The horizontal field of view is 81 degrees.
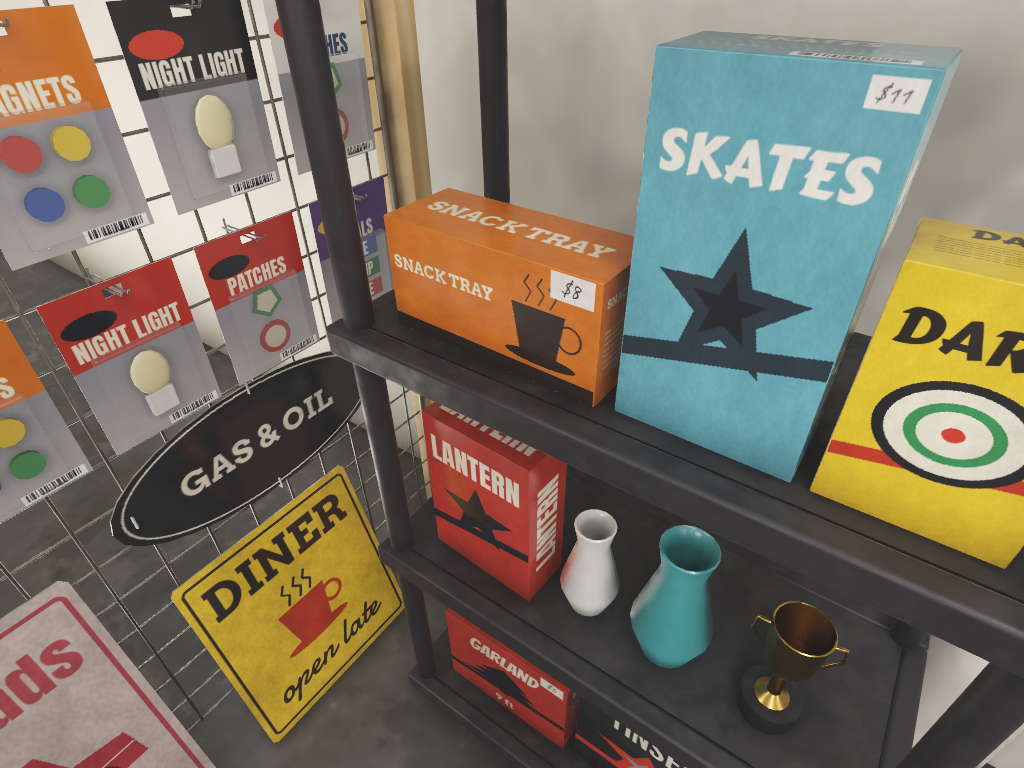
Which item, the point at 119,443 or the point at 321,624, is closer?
the point at 119,443

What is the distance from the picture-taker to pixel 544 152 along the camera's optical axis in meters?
0.991

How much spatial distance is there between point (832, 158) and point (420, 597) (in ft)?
2.910

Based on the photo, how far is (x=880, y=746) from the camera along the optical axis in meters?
0.693

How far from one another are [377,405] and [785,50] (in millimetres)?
560

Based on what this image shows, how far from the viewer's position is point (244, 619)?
3.467 ft

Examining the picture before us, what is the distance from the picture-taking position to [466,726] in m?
1.108

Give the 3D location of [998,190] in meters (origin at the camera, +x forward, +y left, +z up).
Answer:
(0.674, -0.548, 0.218)

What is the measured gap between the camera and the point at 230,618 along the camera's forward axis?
103.6cm

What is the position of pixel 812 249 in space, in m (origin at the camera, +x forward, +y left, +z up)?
(0.383, -0.192, 0.086)

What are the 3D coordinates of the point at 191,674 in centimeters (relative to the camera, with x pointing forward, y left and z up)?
(124.1, 66.4, -60.2)

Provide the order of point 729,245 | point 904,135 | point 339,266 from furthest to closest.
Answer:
point 339,266 > point 729,245 > point 904,135

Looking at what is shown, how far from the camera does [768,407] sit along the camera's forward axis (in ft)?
1.507

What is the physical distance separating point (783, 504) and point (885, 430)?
0.093 meters

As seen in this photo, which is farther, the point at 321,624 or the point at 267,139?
the point at 321,624

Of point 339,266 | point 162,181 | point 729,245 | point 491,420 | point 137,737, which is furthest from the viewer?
point 162,181

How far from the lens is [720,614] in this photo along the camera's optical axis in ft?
2.721

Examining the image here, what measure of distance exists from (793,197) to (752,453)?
20.9 cm

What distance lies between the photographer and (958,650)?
0.831 m

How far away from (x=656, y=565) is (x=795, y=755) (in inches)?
11.08

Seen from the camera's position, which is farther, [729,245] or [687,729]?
[687,729]

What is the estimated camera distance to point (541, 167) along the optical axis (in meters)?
1.009

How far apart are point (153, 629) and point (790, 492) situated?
1.398 m
